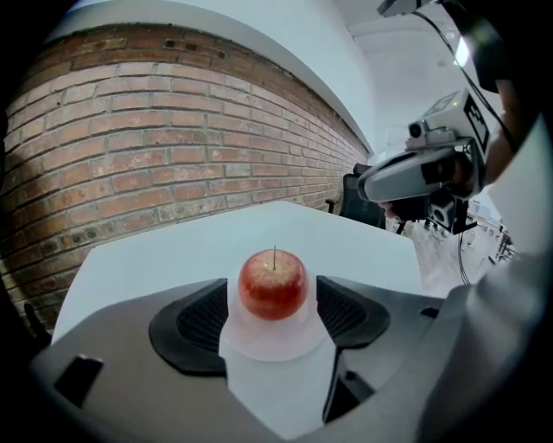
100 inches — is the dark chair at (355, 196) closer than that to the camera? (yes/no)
yes

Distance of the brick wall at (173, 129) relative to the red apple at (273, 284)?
18.4 inches

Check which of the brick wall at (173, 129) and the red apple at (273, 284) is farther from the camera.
the brick wall

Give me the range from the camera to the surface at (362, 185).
4.2 inches

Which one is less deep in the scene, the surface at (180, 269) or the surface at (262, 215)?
the surface at (180, 269)

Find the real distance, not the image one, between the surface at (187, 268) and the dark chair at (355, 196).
54.6 inches

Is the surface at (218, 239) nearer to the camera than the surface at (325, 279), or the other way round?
the surface at (325, 279)

